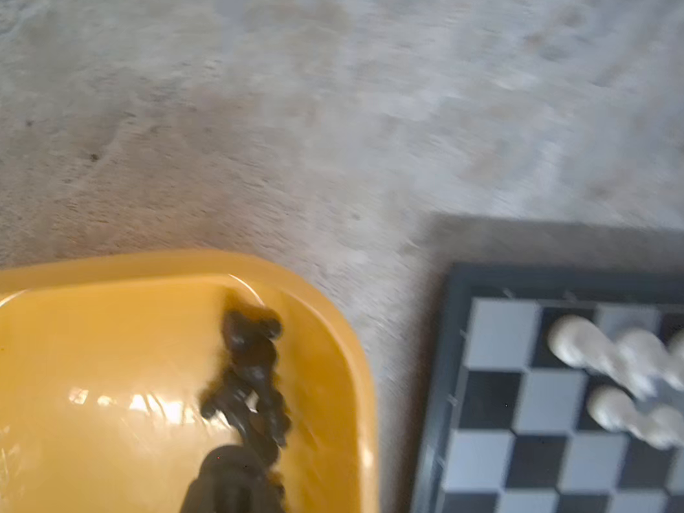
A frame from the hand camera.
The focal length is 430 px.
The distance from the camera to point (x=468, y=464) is twenty-one centimetres.
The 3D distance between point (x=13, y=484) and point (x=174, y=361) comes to nine centimetres.
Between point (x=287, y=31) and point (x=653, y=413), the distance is twenty-two centimetres.
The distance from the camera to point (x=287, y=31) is seventeen centimetres.
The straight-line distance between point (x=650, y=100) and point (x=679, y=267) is eight centimetres.
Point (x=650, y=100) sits twenty-three centimetres from the camera.
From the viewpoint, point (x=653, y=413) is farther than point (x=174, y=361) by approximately six centimetres.
